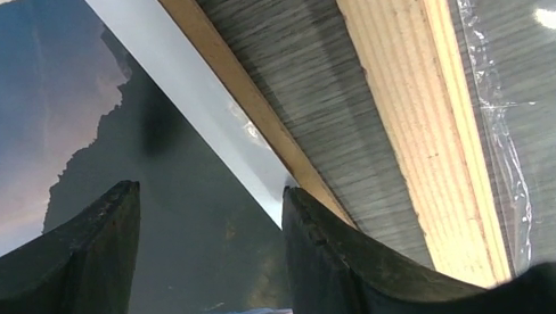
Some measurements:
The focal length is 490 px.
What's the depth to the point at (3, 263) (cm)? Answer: It's about 8.1 cm away.
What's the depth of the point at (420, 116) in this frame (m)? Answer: Depth: 0.136 m.
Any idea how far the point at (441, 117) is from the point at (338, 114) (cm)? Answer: ~2.6 cm
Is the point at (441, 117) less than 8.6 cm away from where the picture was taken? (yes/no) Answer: No
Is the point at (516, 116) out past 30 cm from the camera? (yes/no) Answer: No
